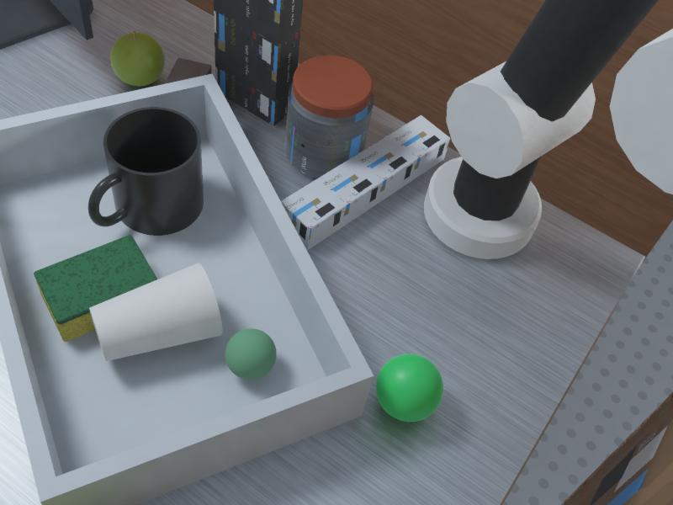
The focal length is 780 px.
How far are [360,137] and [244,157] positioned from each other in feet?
0.43

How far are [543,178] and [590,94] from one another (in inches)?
13.09

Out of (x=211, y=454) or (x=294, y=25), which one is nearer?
(x=211, y=454)

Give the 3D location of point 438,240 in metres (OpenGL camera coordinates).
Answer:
(0.106, 0.013, -0.809)

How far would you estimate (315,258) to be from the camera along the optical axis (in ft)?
2.55

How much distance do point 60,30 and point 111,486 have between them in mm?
602

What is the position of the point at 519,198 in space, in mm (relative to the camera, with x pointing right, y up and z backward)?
(181, 54, -770)

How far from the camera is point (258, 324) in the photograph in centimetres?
72.2

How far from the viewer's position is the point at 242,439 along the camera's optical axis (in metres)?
0.61

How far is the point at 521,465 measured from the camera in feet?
2.20

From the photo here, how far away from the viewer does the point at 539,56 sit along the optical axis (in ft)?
2.03

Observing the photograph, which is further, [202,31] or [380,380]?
[202,31]

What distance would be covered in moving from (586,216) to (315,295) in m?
0.51

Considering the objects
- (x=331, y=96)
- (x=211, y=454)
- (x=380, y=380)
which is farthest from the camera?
(x=331, y=96)

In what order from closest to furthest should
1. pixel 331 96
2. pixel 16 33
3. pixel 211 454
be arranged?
pixel 211 454 < pixel 331 96 < pixel 16 33

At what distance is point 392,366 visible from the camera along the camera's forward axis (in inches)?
25.84

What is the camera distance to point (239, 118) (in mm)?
885

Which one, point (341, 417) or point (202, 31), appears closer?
point (341, 417)

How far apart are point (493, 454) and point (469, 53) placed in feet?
1.69

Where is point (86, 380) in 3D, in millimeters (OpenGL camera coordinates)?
(-216, -110, -671)

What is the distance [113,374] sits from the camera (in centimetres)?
67.7

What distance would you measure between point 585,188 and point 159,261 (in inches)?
21.79

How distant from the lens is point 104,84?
0.90 meters
